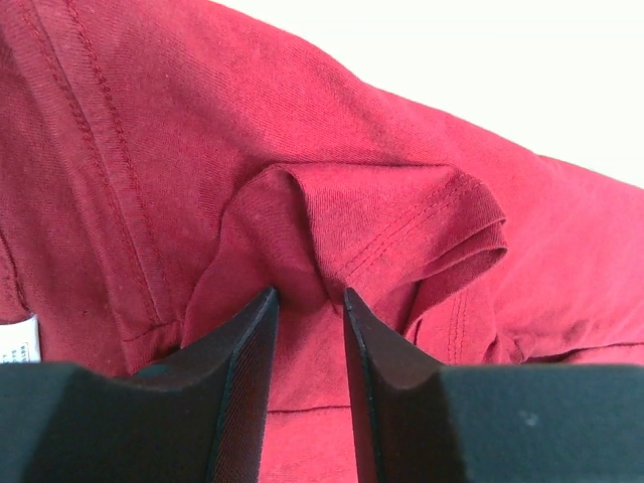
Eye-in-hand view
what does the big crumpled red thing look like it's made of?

stitched fabric

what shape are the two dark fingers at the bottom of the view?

tapered, narrowing towards the tips

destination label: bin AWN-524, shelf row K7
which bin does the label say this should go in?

It should go in bin AWN-524.

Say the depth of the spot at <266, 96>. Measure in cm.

11.2

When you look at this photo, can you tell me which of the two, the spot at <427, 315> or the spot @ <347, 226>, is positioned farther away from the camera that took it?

spot at <427, 315>

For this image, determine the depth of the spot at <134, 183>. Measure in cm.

10.9

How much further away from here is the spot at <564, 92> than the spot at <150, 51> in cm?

9.6

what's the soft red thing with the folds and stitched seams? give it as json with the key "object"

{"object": "red cloth or garment"}

